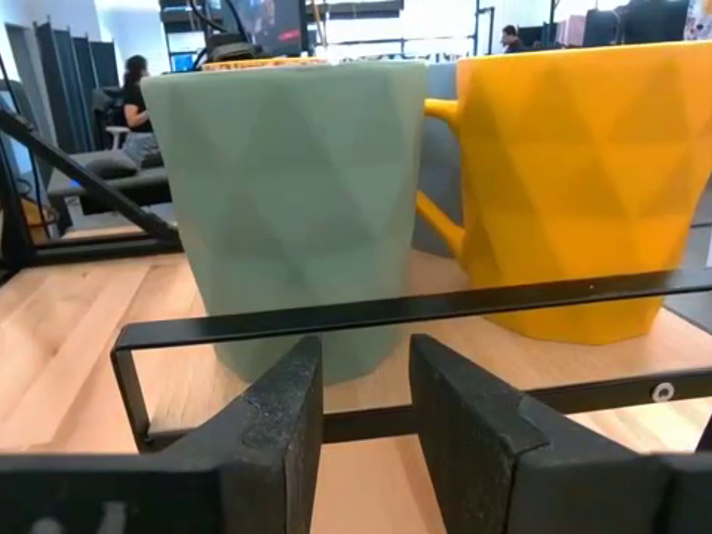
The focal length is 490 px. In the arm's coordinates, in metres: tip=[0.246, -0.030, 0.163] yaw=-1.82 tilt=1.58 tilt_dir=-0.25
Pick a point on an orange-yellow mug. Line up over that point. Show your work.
Orange-yellow mug: pixel (597, 178)
Where the gripper would land: below the image
Error right in the image ≈ 0.085 m
Error up in the image ≈ 0.073 m
Image right, in the arm's axes = (cos(yaw), sin(yaw)) = (cos(-1.82), sin(-1.82)) = (-0.247, -0.969)
Image up, in the arm's axes = (-sin(yaw), cos(yaw)) = (0.969, -0.247)
Move = error right × image right + error up × image up = 0.085 × (-0.247, -0.969) + 0.073 × (0.969, -0.247) = (0.050, -0.100) m
Target = tip + move = (0.246, -0.030) + (0.050, -0.100) = (0.296, -0.130) m
Distance to move = √(0.050² + (-0.100)²) = 0.112 m
Lined up to begin with (within 0.02 m)? 0.112 ≥ 0.02, so no
